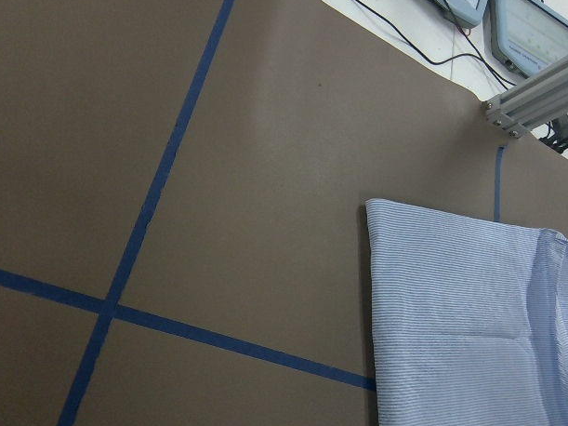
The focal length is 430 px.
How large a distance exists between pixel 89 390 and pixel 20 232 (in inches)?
4.63

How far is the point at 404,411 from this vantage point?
1.258 ft

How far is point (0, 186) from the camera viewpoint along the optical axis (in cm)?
30.0

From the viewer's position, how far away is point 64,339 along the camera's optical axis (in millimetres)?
292

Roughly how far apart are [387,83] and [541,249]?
29.3 centimetres

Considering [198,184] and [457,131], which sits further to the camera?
[457,131]

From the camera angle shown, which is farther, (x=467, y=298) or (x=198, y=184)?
(x=467, y=298)

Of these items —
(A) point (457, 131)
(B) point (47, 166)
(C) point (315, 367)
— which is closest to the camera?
(B) point (47, 166)

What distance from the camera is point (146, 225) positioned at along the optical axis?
0.34m

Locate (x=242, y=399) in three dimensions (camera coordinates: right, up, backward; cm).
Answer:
(-3.2, -14.4, -33.3)

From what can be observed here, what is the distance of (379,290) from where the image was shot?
420 mm

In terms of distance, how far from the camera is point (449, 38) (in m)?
0.79

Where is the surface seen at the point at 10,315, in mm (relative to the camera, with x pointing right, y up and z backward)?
(-178, -67, -282)

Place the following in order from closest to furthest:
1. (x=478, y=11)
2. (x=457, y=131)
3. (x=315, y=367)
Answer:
1. (x=315, y=367)
2. (x=457, y=131)
3. (x=478, y=11)

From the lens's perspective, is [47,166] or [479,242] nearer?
[47,166]

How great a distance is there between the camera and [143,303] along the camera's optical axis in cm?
32.1

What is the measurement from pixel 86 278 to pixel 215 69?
0.730 feet

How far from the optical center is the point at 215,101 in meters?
0.40

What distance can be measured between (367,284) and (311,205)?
0.310 feet

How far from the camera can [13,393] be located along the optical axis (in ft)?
0.89

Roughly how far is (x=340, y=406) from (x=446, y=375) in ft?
0.41

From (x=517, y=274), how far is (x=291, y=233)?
30.9cm

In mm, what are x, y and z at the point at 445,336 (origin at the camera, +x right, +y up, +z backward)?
(165, -126, -439)
